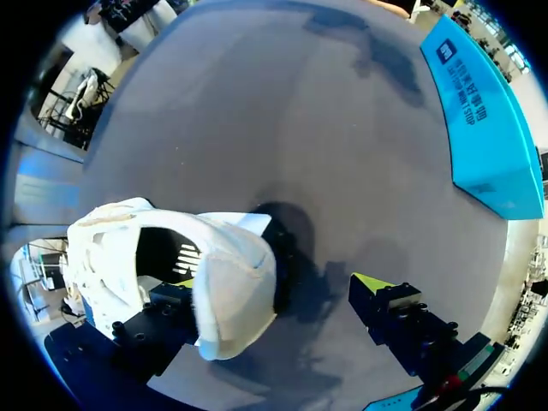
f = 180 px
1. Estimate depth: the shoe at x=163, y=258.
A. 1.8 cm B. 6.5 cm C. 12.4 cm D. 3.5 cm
C
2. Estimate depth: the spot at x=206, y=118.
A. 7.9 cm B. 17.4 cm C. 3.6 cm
B
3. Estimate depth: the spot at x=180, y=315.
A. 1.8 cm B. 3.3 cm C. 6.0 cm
C
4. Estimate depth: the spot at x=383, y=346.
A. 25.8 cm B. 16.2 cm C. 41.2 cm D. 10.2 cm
B
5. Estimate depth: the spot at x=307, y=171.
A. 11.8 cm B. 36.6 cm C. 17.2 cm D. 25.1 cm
C
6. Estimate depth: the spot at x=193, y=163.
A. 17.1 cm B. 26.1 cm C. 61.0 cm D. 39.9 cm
A
